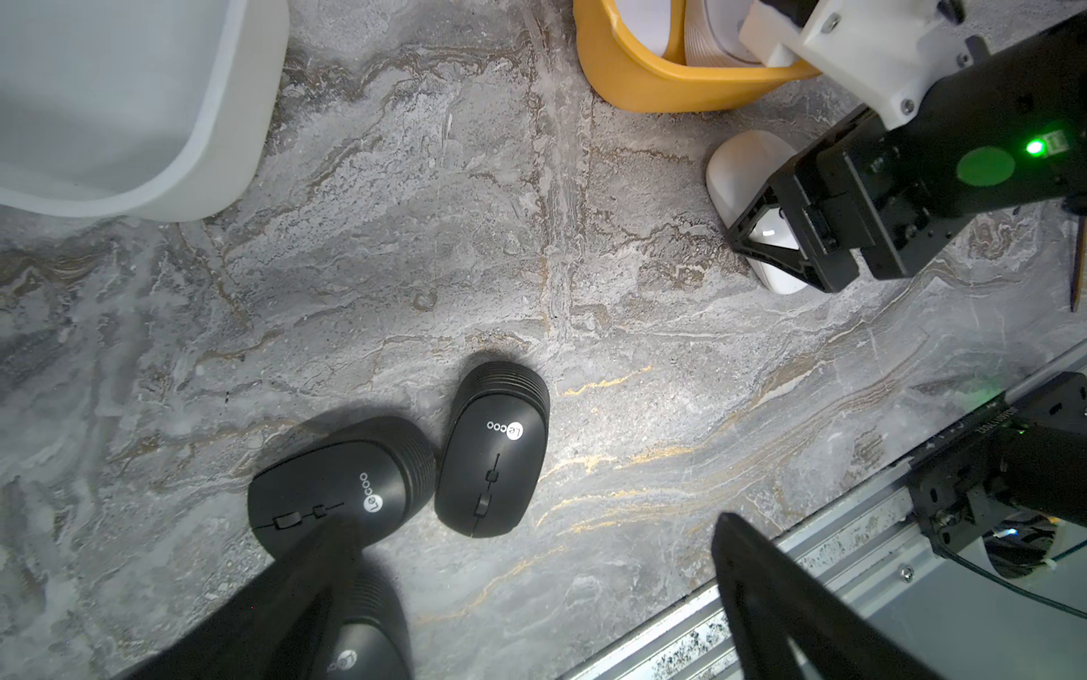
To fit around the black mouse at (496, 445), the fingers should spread 6 cm.
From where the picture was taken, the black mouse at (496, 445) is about 21 cm away.
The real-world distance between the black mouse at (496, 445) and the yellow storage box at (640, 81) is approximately 20 cm.
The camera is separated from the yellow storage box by 20 cm.
